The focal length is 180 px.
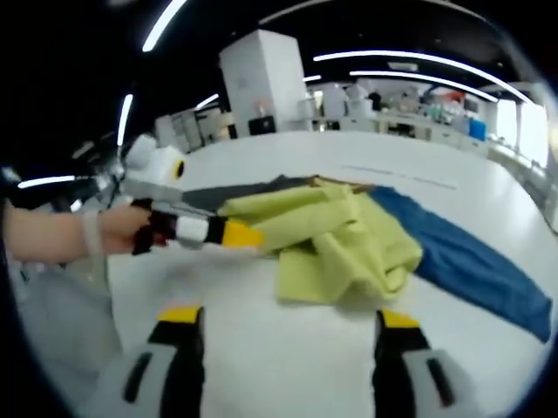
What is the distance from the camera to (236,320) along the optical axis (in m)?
0.159

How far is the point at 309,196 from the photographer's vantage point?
10.41 inches

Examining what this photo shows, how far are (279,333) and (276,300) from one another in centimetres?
3.7

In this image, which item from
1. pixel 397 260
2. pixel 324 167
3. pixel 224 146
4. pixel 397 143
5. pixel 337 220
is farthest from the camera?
pixel 224 146

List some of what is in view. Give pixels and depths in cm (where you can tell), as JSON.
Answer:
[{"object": "blue template", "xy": [475, 266]}, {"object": "white worktop", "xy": [288, 348], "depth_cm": 13.0}]

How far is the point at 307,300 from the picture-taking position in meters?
0.163

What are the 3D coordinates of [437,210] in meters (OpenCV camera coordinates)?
(0.258, -0.026, 0.234)

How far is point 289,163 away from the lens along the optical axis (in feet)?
1.747

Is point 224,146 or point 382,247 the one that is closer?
point 382,247

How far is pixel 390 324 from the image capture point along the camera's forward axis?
0.076 metres

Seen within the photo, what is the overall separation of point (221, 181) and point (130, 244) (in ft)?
1.254

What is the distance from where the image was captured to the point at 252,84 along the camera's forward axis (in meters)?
2.237

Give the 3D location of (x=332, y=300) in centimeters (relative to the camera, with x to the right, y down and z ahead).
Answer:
(4.2, 6.9, 15.5)

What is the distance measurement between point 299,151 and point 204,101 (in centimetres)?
613.3

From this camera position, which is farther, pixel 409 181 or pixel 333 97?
pixel 333 97

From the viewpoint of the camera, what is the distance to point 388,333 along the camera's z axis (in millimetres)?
70

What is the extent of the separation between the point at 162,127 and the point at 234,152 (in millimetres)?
5710

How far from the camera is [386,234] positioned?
206 millimetres
